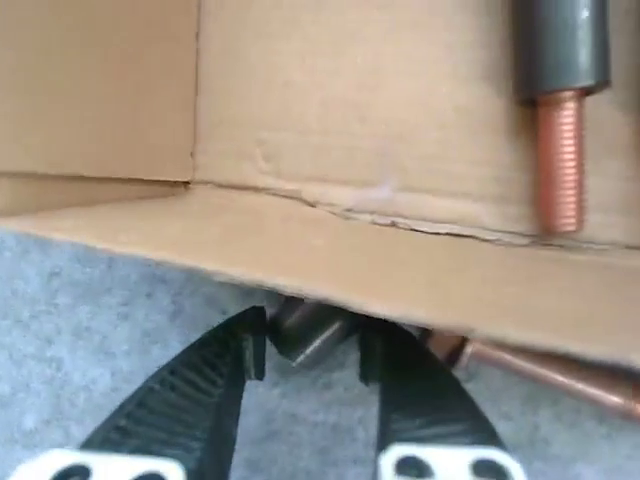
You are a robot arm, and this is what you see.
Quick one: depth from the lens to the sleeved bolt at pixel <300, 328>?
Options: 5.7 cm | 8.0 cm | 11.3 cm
11.3 cm
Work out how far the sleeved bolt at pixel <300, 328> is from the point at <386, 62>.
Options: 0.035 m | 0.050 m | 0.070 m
0.070 m
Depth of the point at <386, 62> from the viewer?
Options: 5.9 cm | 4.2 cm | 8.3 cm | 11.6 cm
11.6 cm
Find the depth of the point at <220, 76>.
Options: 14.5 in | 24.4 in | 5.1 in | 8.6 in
5.1 in
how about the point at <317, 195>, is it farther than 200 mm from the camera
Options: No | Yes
No
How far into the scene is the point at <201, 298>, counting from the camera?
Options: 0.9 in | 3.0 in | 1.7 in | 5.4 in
5.4 in
